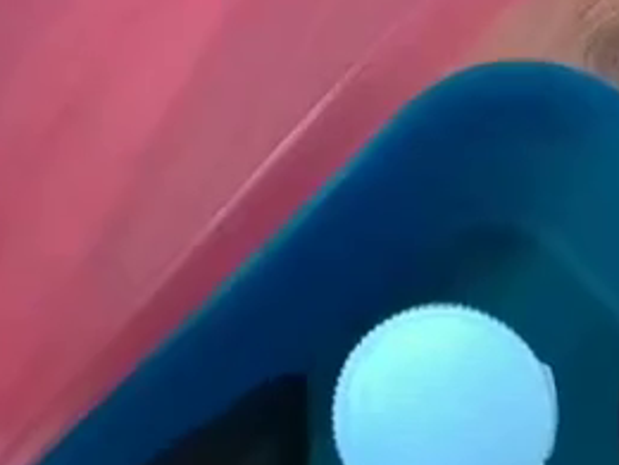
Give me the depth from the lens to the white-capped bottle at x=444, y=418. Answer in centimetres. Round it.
9 centimetres.
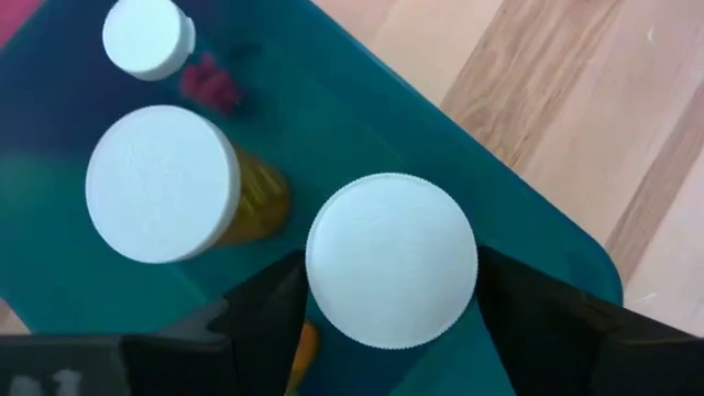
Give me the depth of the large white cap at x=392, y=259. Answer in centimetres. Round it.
8 centimetres.
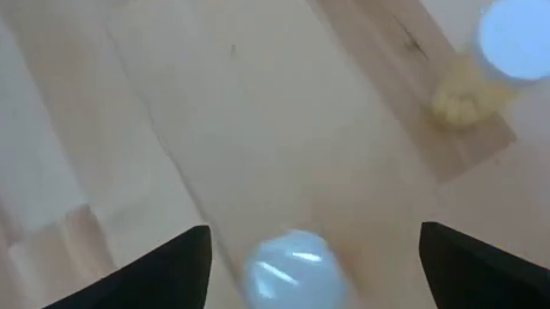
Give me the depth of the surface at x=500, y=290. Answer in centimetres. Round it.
7 centimetres.
